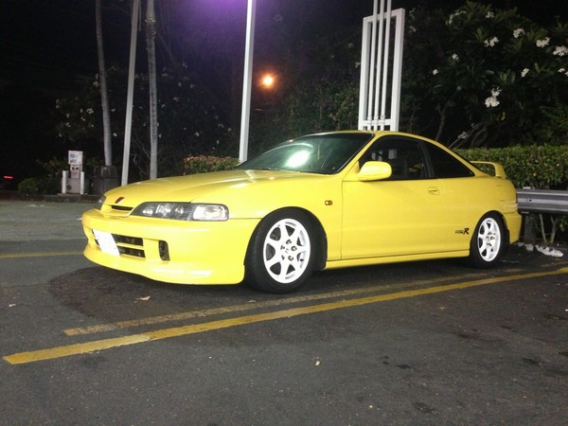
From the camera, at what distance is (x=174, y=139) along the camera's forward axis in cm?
1991

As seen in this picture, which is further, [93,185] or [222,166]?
[93,185]

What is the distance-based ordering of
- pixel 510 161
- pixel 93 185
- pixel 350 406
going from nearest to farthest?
pixel 350 406, pixel 510 161, pixel 93 185

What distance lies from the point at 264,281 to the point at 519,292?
2.33 m

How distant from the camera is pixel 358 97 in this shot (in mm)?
13250

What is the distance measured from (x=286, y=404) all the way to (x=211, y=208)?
2.04 metres

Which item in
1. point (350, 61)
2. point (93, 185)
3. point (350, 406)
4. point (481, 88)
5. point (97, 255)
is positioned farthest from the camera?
point (93, 185)

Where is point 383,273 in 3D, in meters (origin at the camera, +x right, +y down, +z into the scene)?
(1.01, 0.61, 5.98)

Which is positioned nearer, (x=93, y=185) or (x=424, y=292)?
(x=424, y=292)

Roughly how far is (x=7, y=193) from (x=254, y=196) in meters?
18.3

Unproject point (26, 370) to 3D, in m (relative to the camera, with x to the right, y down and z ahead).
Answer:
(-1.33, 0.81, 3.05)

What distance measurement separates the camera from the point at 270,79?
16.8 meters

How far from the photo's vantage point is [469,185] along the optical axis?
20.2 ft

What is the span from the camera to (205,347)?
137 inches

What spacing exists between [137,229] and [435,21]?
10.3m

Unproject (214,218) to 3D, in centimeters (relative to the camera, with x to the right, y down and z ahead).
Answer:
(-53, 4, 448)

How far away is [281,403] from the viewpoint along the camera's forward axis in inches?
109

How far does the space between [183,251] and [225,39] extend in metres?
16.0

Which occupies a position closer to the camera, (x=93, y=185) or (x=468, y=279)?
(x=468, y=279)

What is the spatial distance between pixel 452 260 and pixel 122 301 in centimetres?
395

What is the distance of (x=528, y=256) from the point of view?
7.45 meters

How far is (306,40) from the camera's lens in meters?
16.2

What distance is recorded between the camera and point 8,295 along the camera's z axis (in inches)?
177
